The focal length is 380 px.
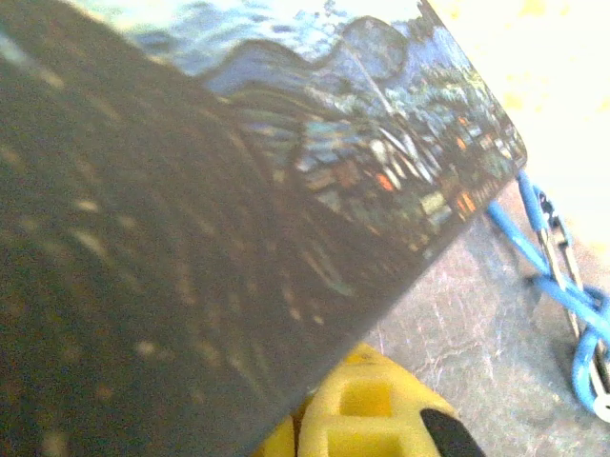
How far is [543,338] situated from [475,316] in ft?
0.258

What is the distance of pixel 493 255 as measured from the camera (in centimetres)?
24.8

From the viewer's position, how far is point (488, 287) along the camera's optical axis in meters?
0.224

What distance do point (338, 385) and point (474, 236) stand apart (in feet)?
0.683

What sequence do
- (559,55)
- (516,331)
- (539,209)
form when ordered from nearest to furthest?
(516,331) < (539,209) < (559,55)

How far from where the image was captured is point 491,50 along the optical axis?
36.4 cm

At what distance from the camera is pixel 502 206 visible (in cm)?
29.8

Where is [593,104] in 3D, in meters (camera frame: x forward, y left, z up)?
(0.385, -0.303, 0.130)

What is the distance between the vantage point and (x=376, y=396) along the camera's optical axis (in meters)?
0.067

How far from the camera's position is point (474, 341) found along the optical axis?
0.618 ft

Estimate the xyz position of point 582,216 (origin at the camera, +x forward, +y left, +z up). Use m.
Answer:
(0.476, -0.362, 0.016)

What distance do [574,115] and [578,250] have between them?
14.5 cm

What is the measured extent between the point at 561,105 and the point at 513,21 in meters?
0.111

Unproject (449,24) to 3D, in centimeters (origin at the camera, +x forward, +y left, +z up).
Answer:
(35.2, -14.1, 19.5)

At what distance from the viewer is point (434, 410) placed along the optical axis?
0.195ft

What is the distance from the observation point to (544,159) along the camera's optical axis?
0.440 metres

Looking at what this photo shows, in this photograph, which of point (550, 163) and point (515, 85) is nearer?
point (515, 85)

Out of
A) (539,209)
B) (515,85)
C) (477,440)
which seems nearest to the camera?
(477,440)

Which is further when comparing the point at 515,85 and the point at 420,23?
the point at 515,85

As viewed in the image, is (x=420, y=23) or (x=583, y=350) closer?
(x=420, y=23)

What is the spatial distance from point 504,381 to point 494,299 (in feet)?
0.161

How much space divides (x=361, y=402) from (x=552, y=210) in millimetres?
298

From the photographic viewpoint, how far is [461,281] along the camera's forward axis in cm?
20.8
